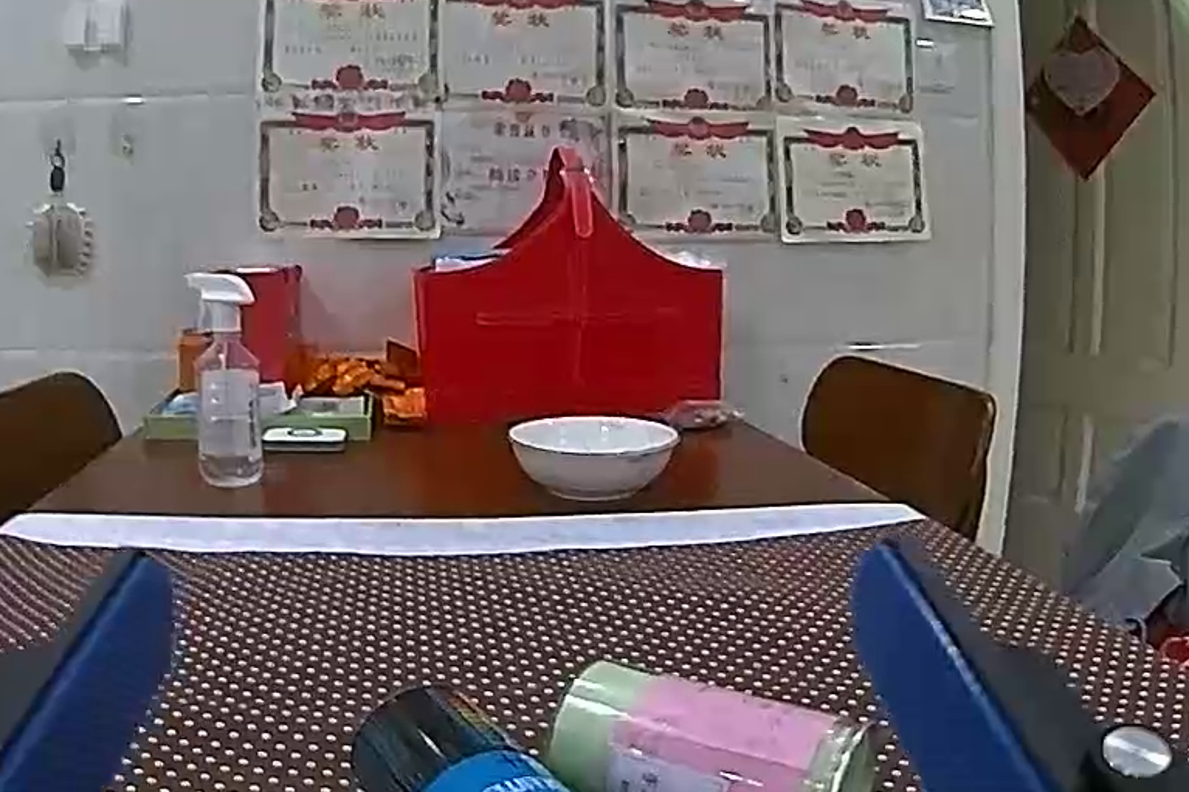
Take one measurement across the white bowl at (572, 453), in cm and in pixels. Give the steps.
Real size ≈ 14.6 cm
Edge pixels: (518, 458), (668, 458)
Size in pixels = 668 - 518 = 150 px
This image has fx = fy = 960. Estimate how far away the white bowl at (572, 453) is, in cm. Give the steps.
Depth = focal length * real size / size in pixels = 960 * 14.6 / 150 = 93.4 cm
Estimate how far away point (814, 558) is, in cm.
72.6
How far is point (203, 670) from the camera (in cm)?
52.9
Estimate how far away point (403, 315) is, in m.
1.46
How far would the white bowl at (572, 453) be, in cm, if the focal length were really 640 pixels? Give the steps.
Depth = focal length * real size / size in pixels = 640 * 14.6 / 150 = 62.3 cm
